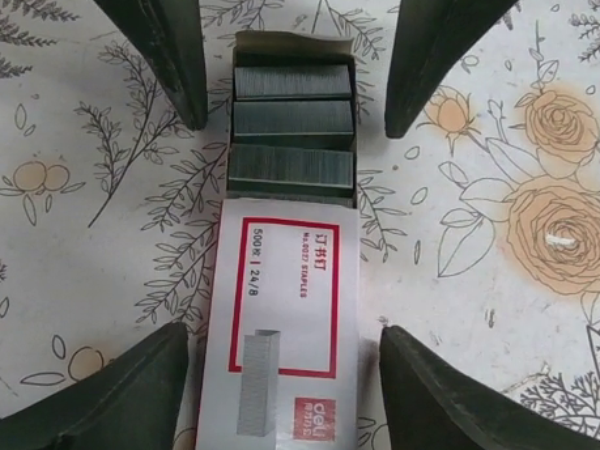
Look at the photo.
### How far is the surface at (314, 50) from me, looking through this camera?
181 mm

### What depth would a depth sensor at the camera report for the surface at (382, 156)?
181 mm

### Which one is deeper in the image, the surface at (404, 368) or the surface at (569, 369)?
The surface at (569, 369)

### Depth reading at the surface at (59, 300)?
152 mm

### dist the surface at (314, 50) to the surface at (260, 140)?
36 mm

